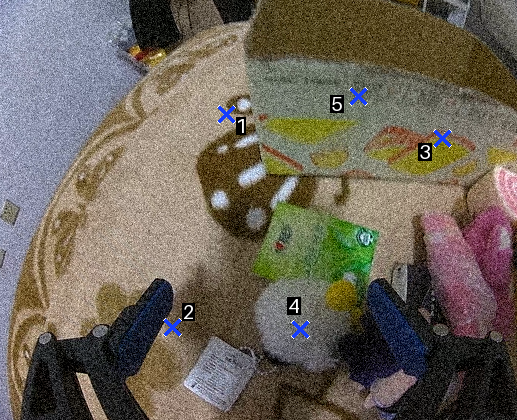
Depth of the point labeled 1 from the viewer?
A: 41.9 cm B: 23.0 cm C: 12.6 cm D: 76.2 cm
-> B: 23.0 cm
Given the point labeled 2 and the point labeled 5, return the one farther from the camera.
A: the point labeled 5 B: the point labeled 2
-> B: the point labeled 2
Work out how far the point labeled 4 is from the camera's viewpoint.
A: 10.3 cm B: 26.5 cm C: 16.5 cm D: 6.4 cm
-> A: 10.3 cm
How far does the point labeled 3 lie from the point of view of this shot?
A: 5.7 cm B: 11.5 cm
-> B: 11.5 cm
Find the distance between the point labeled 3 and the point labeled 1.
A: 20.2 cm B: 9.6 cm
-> A: 20.2 cm
